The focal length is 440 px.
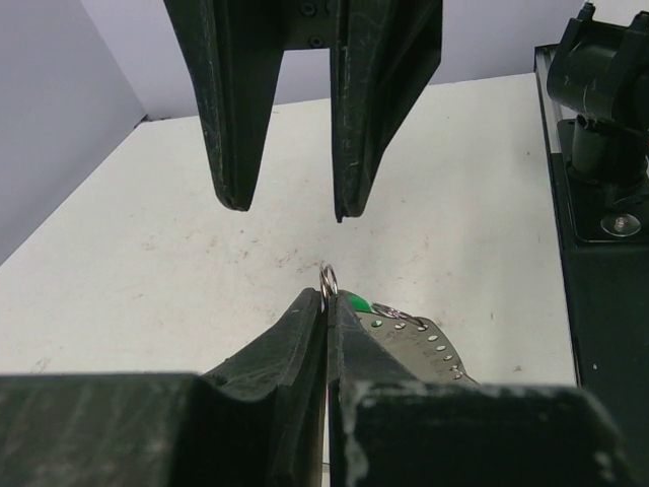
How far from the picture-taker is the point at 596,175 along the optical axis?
1.311ft

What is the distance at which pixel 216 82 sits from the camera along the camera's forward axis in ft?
0.440

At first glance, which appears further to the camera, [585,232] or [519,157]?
[519,157]

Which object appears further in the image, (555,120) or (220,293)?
(555,120)

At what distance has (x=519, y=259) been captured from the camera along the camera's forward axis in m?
0.385

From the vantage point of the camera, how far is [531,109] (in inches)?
21.61

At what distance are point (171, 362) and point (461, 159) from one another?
15.03 inches

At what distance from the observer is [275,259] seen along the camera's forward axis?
47.4 centimetres

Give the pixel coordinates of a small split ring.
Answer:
(327, 277)

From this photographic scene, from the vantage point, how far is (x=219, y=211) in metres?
0.568

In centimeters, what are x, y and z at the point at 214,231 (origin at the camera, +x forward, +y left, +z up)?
(53.9, 13.3, 1.4)

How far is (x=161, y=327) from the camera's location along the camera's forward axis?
44.7 centimetres

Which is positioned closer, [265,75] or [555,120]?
[265,75]

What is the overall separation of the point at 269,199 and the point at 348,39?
1.444 ft

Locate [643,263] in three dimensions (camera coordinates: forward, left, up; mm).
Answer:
(344, -260, -16)

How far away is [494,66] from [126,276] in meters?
0.610

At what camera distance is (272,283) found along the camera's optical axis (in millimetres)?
448

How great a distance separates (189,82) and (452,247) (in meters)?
0.648
